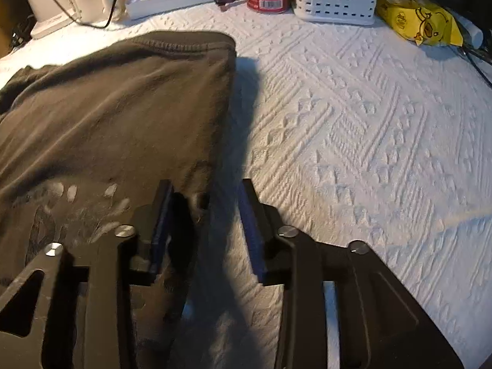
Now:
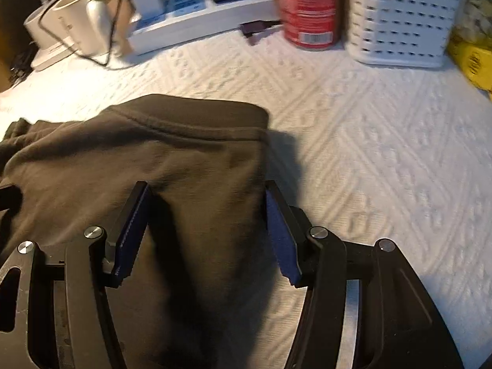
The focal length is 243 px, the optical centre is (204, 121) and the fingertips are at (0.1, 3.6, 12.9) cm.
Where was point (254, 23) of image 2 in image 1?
out of view
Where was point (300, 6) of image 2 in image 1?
out of view
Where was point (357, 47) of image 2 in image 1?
[301, 9]
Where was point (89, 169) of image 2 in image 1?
[103, 81]
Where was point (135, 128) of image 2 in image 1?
[141, 49]
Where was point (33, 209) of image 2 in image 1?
[46, 118]
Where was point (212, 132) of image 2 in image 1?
[196, 46]
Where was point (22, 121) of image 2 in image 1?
[28, 67]
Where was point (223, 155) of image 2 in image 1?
[204, 60]
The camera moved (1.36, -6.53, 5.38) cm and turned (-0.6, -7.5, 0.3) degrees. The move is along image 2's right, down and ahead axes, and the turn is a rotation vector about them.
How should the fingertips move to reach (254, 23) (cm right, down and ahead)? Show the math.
In image 1: out of view, so can't triangulate
Depth ≈ 20.8 cm
Right of the camera ≈ 4.6 cm
Down from the camera ≈ -9.1 cm
From the fingertips = (right, down, depth) − fingertips = (4.6, -9.1, 20.8) − (0.1, 3.6, 12.9) = (4.5, -12.7, 7.9) cm
Between the fingers? no
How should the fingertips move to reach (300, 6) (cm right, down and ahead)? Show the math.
In image 1: out of view, so can't triangulate
Depth ≈ 15.9 cm
Right of the camera ≈ 7.3 cm
Down from the camera ≈ -8.7 cm
From the fingertips = (right, down, depth) − fingertips = (7.3, -8.7, 15.9) − (0.1, 3.6, 12.9) = (7.2, -12.3, 3.0) cm
Between the fingers? no
